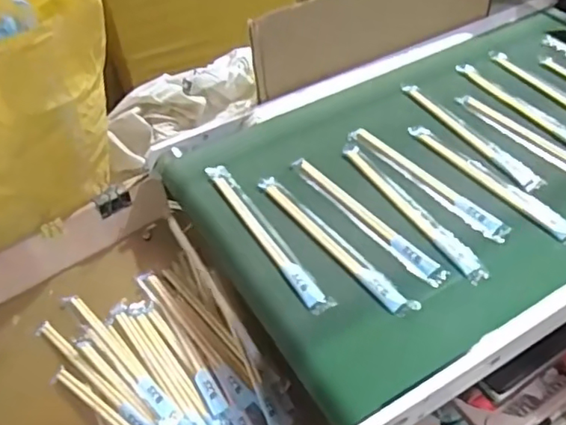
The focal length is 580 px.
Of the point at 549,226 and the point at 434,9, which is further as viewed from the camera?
the point at 434,9

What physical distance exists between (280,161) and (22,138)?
27.6 cm

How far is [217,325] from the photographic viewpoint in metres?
0.656

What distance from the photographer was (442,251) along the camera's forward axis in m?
0.570

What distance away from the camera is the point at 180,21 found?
45.38 inches

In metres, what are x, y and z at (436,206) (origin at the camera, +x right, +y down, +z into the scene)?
(0.164, -0.006, 0.617)

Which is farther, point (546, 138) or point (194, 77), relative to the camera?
point (194, 77)

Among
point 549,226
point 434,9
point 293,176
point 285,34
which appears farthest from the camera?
point 434,9

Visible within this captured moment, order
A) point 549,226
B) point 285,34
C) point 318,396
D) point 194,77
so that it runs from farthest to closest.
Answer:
point 194,77 → point 285,34 → point 549,226 → point 318,396

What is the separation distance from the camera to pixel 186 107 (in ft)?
3.460

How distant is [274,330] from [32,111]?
32.1 cm

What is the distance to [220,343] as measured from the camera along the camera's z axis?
0.636 m

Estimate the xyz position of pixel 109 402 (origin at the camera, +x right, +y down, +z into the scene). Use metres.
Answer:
(-0.175, 0.192, 0.585)

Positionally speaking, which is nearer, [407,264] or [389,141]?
[407,264]

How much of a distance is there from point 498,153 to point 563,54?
9.20 inches

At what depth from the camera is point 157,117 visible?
1045 mm

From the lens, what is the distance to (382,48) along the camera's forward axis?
2.727 feet

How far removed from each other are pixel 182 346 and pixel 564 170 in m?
0.468

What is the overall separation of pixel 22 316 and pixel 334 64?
1.681 feet

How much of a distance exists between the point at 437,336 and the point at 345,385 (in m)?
0.095

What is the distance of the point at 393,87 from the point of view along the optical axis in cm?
75.9

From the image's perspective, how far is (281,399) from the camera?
58.8 centimetres

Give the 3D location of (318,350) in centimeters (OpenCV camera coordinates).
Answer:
(3.3, 12.6, 52.7)
